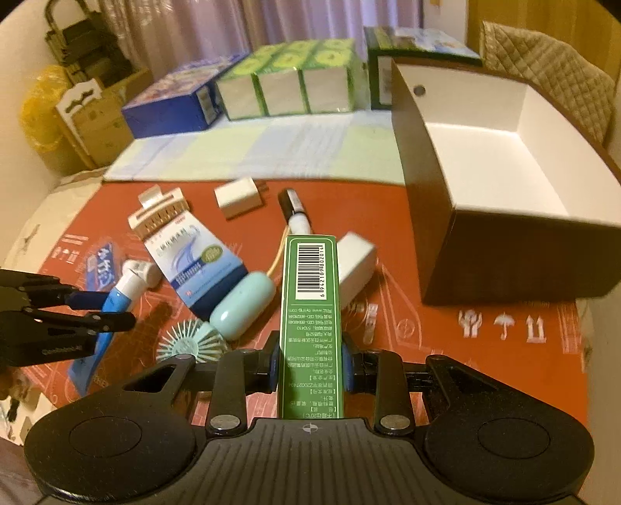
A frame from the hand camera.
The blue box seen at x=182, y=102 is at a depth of forty-six centimetres.
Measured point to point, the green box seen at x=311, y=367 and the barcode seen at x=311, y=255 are six centimetres apart.
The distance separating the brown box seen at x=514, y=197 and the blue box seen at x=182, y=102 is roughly fifty-eight centimetres.
